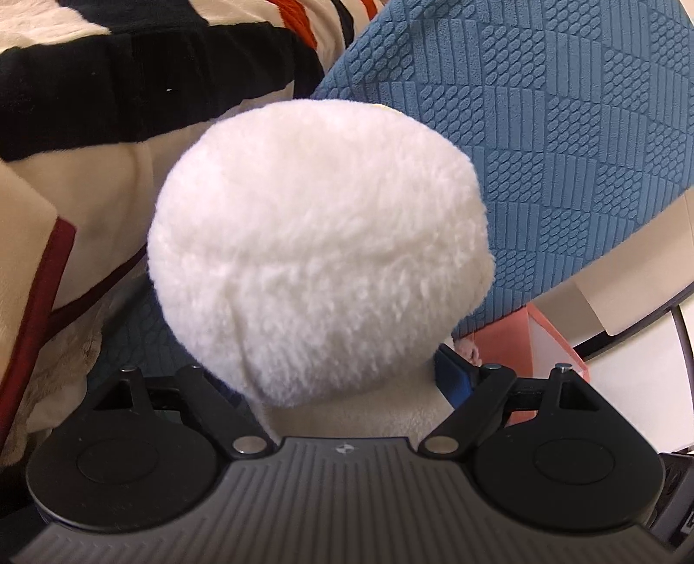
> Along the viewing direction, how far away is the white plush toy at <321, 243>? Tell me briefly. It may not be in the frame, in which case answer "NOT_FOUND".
The depth is 7.9 cm.
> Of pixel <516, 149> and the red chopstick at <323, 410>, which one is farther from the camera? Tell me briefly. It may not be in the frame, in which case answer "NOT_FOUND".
NOT_FOUND
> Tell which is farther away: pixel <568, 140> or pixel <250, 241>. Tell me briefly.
Pixel <568, 140>, I'd say.
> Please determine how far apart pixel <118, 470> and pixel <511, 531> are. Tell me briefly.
7.2 cm or so.
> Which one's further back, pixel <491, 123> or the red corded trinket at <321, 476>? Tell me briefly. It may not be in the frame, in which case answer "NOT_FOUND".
NOT_FOUND
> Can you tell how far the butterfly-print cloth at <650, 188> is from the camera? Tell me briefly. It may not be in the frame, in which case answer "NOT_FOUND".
NOT_FOUND
